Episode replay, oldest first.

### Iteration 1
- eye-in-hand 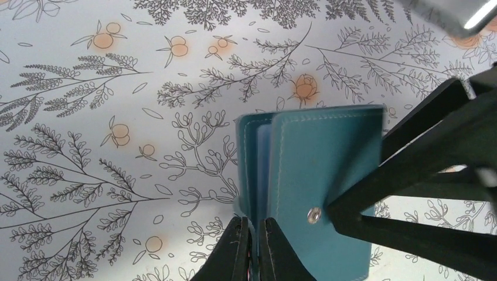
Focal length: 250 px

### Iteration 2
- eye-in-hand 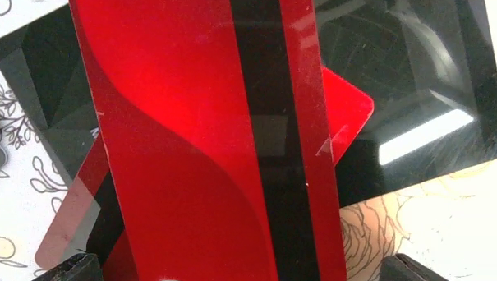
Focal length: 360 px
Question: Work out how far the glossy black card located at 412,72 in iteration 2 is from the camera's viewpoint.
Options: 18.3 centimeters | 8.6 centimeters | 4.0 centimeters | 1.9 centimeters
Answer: 8.6 centimeters

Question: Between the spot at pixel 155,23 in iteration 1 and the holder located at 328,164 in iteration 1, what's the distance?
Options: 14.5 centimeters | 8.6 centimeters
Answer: 14.5 centimeters

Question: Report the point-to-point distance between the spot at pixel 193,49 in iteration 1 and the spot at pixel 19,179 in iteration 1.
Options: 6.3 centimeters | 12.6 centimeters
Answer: 12.6 centimeters

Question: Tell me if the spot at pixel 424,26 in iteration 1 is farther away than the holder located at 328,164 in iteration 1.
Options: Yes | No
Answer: Yes

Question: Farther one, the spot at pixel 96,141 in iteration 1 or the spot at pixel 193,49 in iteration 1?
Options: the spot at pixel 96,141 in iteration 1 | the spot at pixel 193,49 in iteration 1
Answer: the spot at pixel 193,49 in iteration 1

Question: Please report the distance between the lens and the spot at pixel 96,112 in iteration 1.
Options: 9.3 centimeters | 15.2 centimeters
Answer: 15.2 centimeters

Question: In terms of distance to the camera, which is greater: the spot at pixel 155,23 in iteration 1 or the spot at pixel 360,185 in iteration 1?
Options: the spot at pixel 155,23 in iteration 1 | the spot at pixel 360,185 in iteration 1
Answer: the spot at pixel 155,23 in iteration 1

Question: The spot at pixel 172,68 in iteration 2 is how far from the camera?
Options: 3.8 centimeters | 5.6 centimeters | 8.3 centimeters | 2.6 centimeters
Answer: 8.3 centimeters

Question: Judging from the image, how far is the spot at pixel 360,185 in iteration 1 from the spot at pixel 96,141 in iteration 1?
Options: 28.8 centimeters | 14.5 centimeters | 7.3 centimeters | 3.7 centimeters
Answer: 14.5 centimeters

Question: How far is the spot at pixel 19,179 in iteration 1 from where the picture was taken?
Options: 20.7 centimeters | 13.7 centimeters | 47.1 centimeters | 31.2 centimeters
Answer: 13.7 centimeters

